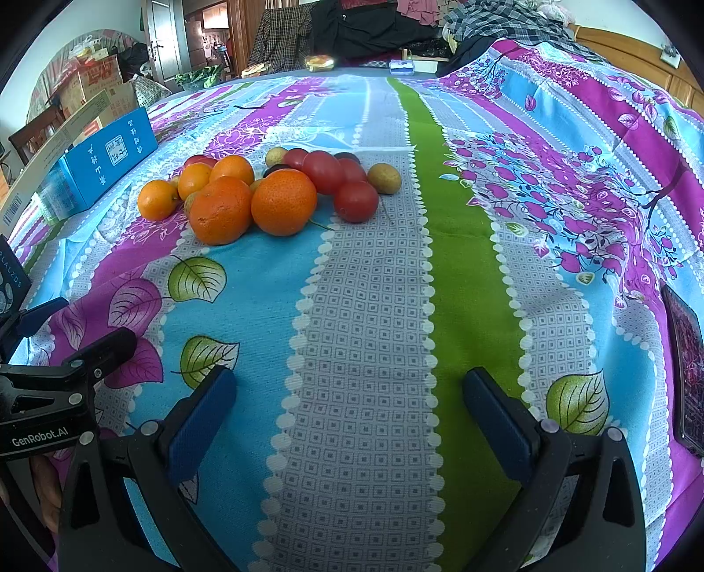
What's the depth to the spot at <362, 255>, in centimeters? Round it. 15
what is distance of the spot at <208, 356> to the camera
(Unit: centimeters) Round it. 11
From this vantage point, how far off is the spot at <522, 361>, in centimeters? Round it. 10
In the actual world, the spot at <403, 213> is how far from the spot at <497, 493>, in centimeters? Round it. 16
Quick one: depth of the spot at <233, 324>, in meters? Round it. 0.12
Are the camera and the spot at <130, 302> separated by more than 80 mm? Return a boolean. true
